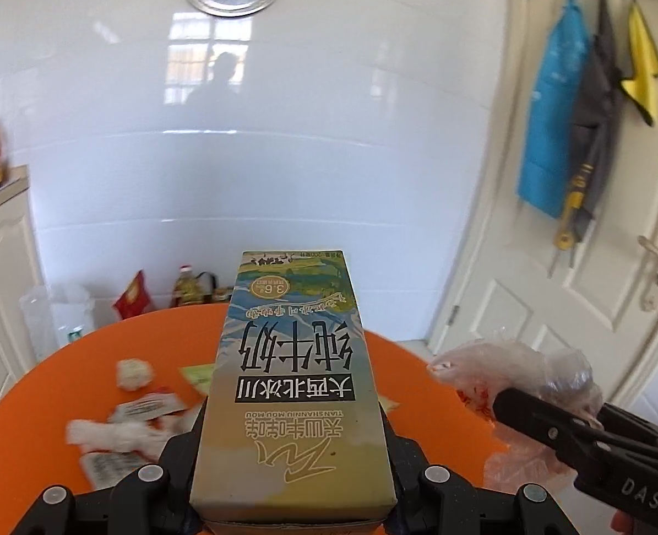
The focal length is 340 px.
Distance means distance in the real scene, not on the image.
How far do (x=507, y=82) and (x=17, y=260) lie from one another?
168.2 cm

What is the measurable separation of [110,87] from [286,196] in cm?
63.3

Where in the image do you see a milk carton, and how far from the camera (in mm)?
(291, 388), 88 mm

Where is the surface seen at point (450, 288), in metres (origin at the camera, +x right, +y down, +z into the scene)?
(0.499, 0.079, 1.319)

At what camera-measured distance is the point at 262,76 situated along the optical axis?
82.8 cm

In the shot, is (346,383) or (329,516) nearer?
(329,516)

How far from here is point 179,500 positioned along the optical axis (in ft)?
0.189

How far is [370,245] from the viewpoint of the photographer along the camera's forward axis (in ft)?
3.795

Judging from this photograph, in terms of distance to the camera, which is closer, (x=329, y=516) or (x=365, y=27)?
(x=329, y=516)

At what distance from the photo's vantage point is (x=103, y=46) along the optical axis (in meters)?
0.643

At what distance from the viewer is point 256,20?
74.2cm

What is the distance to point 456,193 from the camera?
45.09 inches

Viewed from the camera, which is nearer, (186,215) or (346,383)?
(346,383)

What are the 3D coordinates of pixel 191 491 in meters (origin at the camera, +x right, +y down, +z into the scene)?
(-0.030, 0.050, 0.059)

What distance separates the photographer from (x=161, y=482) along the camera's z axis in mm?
59

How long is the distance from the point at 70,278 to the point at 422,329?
140.2cm

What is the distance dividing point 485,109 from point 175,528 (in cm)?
129.8

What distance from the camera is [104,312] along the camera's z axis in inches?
39.64

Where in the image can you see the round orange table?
(15, 443)

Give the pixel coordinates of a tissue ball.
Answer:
[135, 374]
